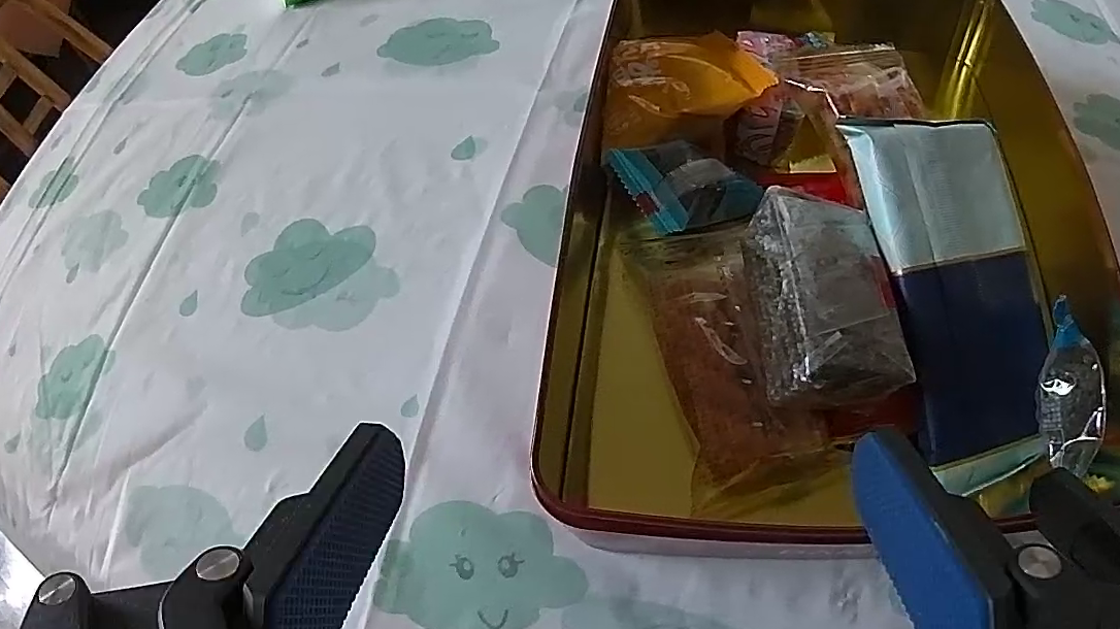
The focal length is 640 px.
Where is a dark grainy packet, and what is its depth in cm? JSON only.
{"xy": [824, 302], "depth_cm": 16.5}
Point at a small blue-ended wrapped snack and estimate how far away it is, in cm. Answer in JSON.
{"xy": [1072, 385], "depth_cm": 15.2}
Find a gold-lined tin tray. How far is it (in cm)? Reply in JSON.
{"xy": [602, 385], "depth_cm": 20.7}
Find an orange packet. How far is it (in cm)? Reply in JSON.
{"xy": [685, 86], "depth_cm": 23.4}
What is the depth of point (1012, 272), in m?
0.18
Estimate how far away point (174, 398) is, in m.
0.21
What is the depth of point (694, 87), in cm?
23.3
